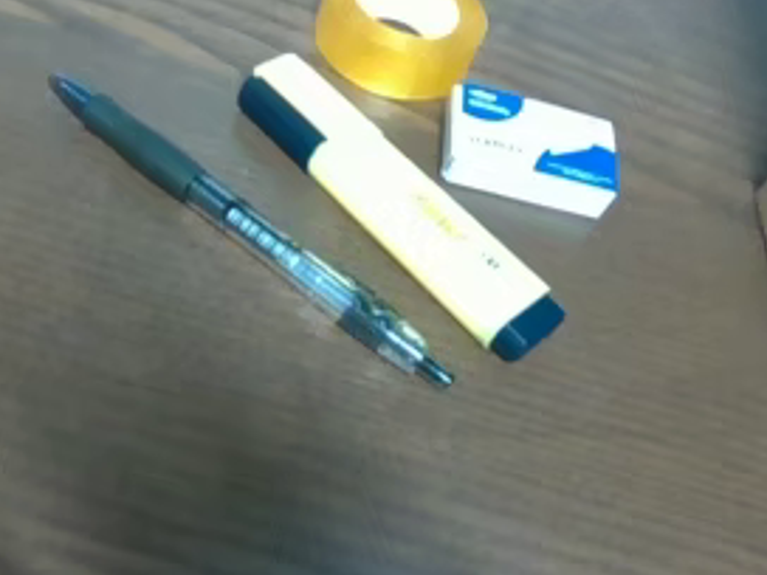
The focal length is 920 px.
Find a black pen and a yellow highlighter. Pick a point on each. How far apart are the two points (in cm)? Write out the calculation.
Black pen: at (336, 291), depth ≈ 24.5 cm
Yellow highlighter: at (424, 226), depth ≈ 25.5 cm
Gap in the image plane ≈ 3.1 cm
Depth gap = 25.5 - 24.5 = 1.0 cm
Distance = √(gap in the image plane² + depth gap²) = √(3.1² + 1.0²) = 3.3 cm
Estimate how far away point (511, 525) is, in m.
0.225
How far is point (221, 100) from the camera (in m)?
0.284
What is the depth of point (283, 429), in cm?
22.6
